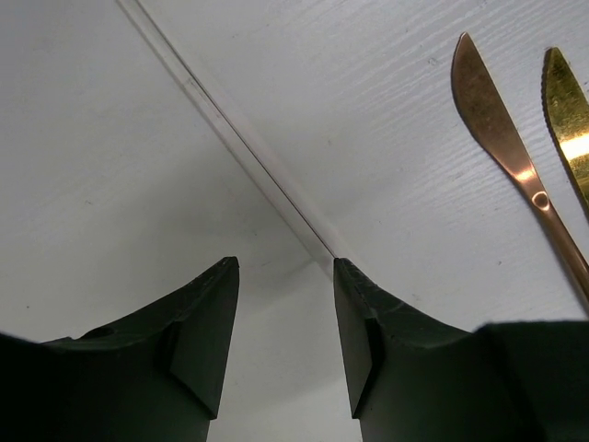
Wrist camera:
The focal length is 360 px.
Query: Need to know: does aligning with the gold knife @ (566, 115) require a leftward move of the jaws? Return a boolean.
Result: false
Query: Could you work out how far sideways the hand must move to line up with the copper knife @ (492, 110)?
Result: To line the gripper up with the copper knife @ (492, 110), it needs to move 0.082 m to the right.
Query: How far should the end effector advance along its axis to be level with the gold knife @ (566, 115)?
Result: The gripper's remaining advance to be level with the gold knife @ (566, 115) is 0.039 m.
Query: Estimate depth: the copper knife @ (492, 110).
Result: As far as I can tell, the copper knife @ (492, 110) is 0.139 m from the camera.
